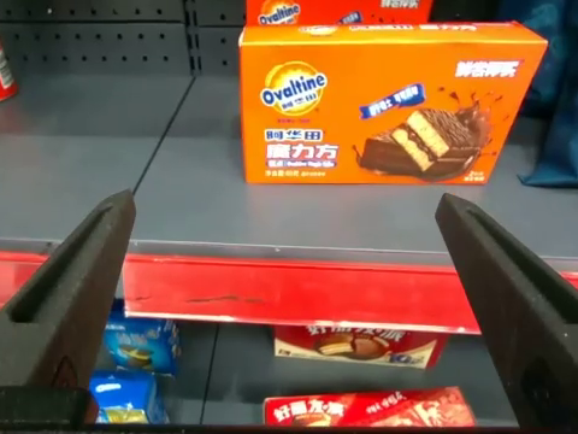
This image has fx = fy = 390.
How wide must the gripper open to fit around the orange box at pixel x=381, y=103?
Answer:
Just about 105mm.
